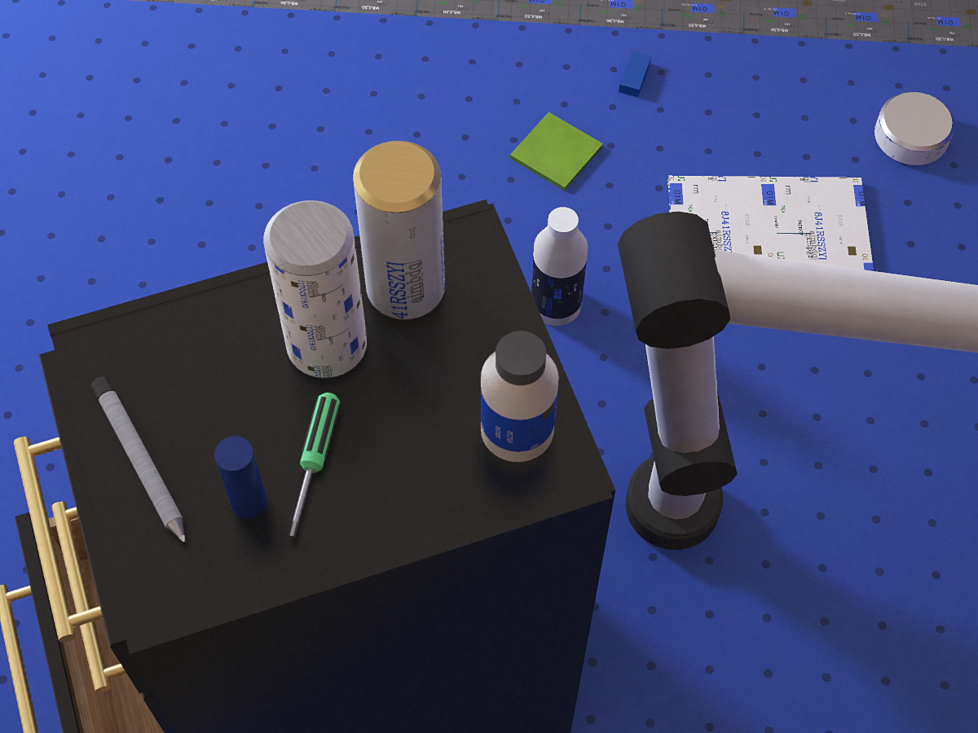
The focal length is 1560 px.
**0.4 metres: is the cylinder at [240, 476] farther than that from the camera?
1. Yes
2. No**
1

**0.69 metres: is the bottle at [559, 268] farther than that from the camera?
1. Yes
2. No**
1

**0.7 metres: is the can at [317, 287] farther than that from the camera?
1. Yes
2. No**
1

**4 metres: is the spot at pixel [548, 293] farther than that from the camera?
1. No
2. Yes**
1

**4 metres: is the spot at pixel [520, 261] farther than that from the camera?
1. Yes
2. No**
2

